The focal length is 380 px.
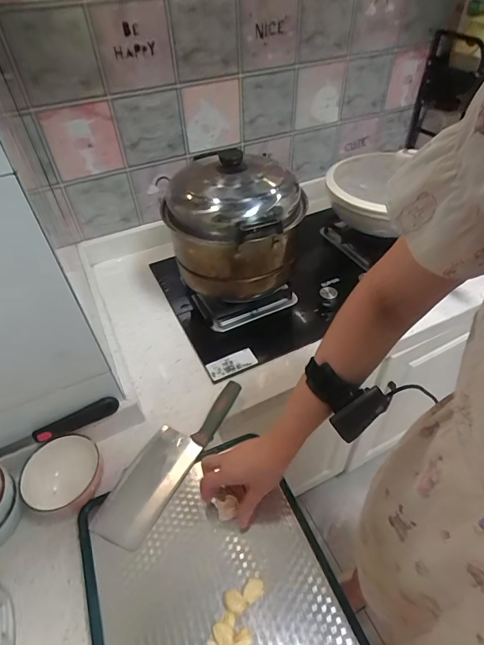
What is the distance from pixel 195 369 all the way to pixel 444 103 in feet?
3.501

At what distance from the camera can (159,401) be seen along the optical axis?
0.705 metres

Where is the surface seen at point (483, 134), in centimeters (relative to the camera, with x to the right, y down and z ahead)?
(15.5, -12.0, 24.5)

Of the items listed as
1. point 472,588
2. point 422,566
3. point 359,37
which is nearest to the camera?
point 472,588

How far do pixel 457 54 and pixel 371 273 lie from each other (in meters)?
0.965

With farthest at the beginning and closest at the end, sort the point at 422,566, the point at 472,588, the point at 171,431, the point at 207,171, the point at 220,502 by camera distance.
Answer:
1. the point at 207,171
2. the point at 171,431
3. the point at 220,502
4. the point at 422,566
5. the point at 472,588

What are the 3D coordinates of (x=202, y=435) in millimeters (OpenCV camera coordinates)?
(-65, 184, 618)

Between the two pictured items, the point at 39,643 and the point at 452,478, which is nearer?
the point at 452,478

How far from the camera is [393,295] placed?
1.346ft

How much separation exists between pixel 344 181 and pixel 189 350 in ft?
1.774

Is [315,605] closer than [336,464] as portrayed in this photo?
Yes

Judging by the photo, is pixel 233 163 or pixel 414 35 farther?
pixel 414 35

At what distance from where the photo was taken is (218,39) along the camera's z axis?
79.7 cm

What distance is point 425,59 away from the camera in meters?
1.057

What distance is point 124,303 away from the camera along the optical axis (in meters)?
0.865

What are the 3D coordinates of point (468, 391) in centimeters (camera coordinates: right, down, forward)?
(16.6, 5.1, 27.6)

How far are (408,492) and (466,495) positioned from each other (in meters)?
0.109

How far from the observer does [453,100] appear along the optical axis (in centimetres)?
111.1

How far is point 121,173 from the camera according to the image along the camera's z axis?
91.9 centimetres

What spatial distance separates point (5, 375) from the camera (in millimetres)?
501

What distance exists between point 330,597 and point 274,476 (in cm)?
25.3

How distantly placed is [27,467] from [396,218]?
60.0cm

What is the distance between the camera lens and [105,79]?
74.7cm
